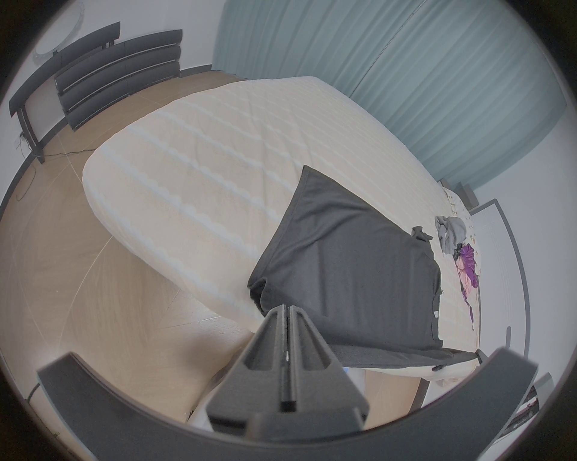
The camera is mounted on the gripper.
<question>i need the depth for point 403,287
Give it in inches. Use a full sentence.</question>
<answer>Measured from the camera, point 403,287 is 12.5in away.</answer>
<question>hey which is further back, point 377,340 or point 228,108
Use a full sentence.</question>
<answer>When point 377,340 and point 228,108 are compared by camera distance, the farther is point 228,108.</answer>
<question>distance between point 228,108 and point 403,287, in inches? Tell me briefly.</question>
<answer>Straight-line distance, point 228,108 to point 403,287: 25.9in.</answer>
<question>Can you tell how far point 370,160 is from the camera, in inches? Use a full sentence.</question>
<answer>The depth at point 370,160 is 20.4in.</answer>
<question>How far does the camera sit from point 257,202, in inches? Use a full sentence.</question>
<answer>From where the picture was taken, point 257,202 is about 10.4in away.</answer>
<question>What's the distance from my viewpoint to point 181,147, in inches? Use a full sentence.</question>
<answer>The camera sees point 181,147 at a depth of 9.7in.</answer>
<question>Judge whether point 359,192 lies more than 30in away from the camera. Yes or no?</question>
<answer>No</answer>
